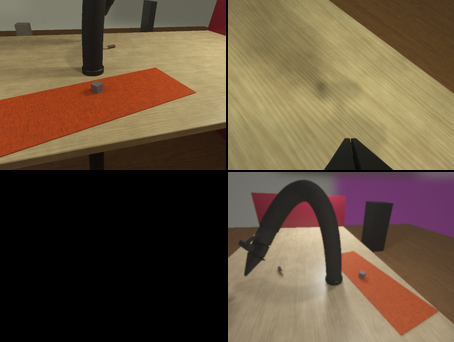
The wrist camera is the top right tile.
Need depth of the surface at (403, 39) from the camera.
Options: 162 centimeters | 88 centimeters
162 centimeters
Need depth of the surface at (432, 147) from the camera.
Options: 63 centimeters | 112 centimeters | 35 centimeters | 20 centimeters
20 centimeters
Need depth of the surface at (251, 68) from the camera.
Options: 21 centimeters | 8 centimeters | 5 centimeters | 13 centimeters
21 centimeters
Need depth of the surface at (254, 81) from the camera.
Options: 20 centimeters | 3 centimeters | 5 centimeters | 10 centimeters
20 centimeters
